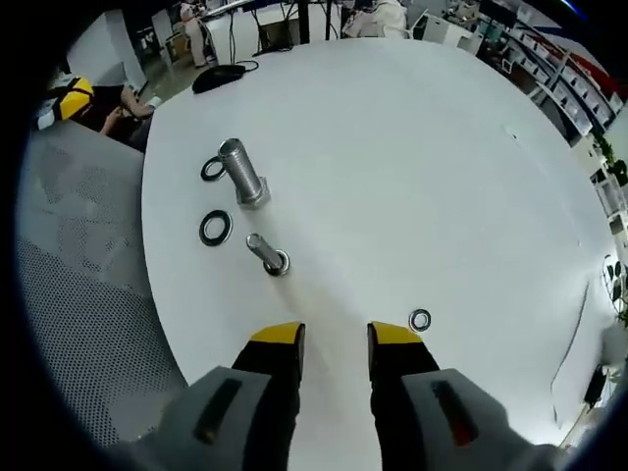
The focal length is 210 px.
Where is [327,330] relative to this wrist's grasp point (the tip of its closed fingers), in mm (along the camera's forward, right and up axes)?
(14, -12, -16)

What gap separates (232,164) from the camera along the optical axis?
4.96 inches

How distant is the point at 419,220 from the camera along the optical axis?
175 mm

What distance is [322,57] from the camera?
0.31 m

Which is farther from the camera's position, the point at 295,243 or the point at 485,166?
the point at 485,166

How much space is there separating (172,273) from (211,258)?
50 millimetres

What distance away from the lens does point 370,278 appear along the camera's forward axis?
156mm

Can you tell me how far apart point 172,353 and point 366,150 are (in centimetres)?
28.2

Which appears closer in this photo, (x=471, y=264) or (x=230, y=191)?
(x=471, y=264)

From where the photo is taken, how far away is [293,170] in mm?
193

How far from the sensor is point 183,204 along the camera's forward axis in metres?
0.18

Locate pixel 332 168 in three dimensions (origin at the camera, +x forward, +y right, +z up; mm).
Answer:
(194, 3, 63)

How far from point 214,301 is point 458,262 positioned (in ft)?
0.70

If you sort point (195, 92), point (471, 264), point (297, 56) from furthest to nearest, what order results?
point (297, 56) > point (195, 92) > point (471, 264)

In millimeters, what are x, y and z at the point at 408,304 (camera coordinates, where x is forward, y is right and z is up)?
(148, 63, -56)

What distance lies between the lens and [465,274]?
0.16 meters

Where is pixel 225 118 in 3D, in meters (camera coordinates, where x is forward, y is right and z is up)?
(0.233, -0.146, 0.163)

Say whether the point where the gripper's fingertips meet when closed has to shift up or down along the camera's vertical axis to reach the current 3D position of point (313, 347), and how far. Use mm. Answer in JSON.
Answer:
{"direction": "down", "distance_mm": 29}

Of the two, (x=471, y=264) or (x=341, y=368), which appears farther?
(x=471, y=264)

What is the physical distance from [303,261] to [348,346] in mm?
75

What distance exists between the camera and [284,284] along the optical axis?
154 millimetres

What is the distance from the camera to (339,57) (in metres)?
0.31

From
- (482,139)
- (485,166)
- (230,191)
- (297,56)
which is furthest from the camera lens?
(297,56)

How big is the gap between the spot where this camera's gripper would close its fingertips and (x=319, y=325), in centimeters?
2.7

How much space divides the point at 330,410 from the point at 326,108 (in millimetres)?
320

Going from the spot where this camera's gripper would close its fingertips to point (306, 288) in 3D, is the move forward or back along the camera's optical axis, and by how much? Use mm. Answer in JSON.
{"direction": "forward", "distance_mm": 25}

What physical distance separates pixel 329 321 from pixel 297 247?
0.205 feet
